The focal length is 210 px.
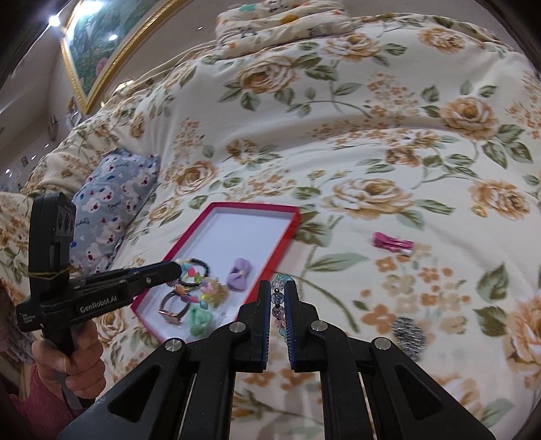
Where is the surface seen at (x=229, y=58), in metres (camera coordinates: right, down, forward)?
(-0.142, -0.550, 0.479)

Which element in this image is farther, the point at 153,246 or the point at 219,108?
the point at 219,108

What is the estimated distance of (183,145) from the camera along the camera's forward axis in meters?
0.628

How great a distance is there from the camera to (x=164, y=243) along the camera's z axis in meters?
0.474

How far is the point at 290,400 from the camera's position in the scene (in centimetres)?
15.3

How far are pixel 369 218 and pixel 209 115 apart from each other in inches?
21.72

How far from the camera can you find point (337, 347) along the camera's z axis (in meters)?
0.062

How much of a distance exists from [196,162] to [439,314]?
719 millimetres

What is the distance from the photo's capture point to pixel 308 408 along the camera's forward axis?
0.461 feet

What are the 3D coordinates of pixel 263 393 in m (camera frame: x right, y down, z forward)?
(-0.011, 0.165, 0.166)

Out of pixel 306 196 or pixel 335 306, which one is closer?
pixel 335 306

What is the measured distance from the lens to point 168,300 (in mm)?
314

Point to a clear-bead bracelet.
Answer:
(278, 300)

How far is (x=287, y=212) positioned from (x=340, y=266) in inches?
5.59

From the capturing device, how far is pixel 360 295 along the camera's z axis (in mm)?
223

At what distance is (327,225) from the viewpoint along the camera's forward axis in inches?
12.83

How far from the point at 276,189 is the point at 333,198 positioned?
0.145m

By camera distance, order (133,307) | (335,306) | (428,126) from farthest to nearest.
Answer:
(428,126)
(133,307)
(335,306)
